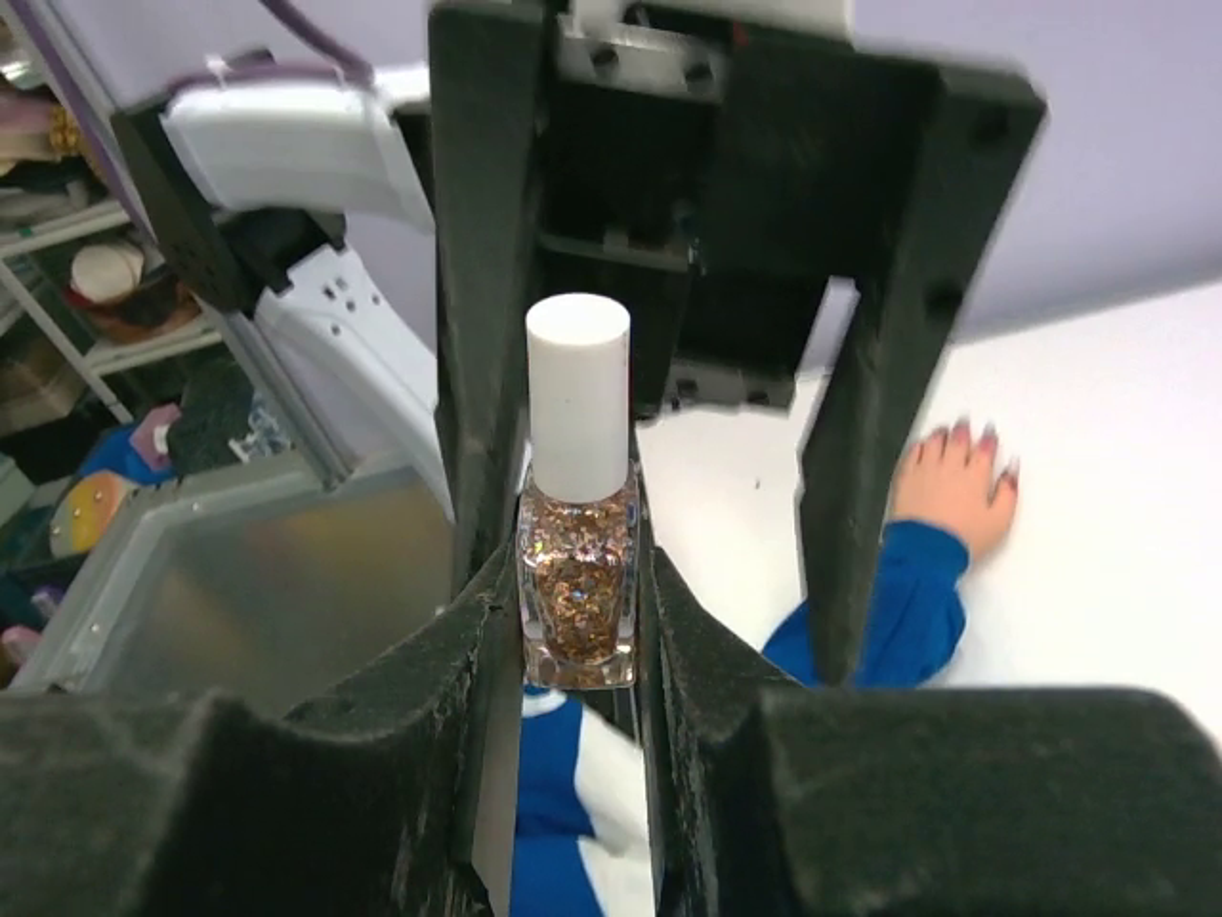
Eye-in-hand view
in camera coordinates (x forward, y left, z up), what is the position of the polish bottle? use m. -> (0.118, 0.006, -0.018)
Give the position of the nails in the camera frame (x forward, y left, z up), in m. -> (0.623, -0.292, 0.026)
